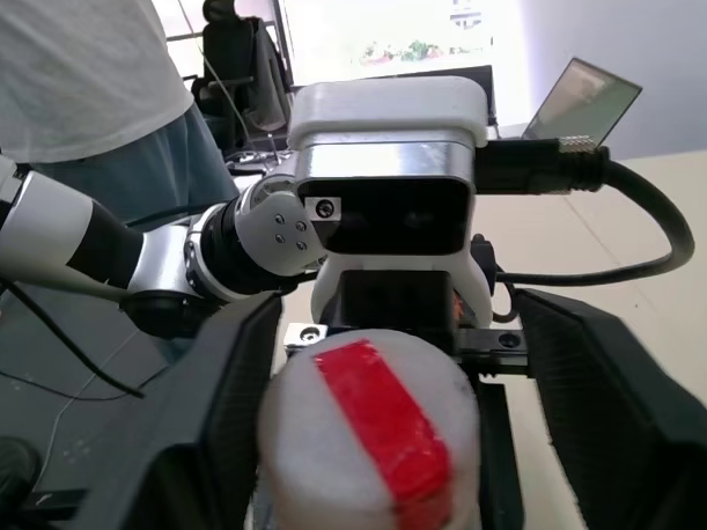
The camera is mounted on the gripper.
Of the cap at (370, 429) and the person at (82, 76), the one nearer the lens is the cap.
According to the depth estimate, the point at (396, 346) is 8.8 cm from the camera.
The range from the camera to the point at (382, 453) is 7.2 cm.
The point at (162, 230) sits 30.7 cm from the camera.
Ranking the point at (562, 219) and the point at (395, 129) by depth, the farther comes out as the point at (562, 219).
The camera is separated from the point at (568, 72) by 92.4 cm.
